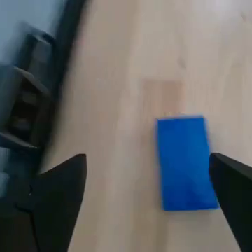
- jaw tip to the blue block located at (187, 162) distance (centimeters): 5.3
